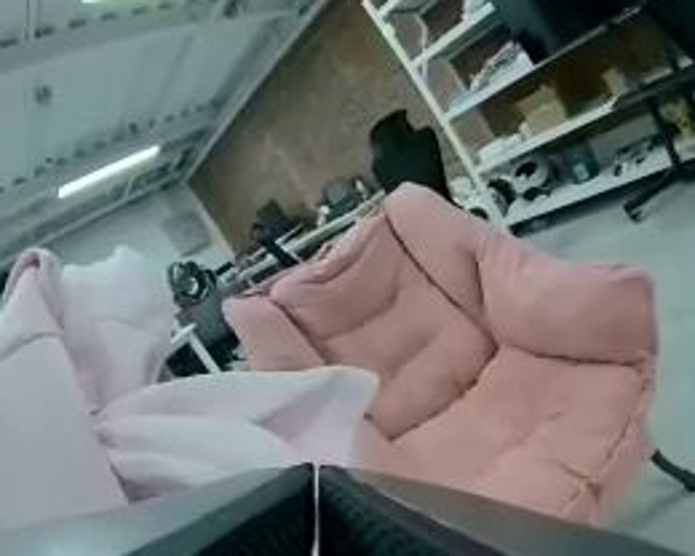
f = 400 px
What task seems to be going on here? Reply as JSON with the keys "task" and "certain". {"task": "possibly handling the pale pink fabric near the gripper", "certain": false}
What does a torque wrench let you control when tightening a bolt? How much turning force is applied
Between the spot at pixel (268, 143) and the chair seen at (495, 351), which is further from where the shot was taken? The spot at pixel (268, 143)
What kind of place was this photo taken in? An indoor workshop or office space
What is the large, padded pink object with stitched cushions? It is a soft, cushioned armchair.
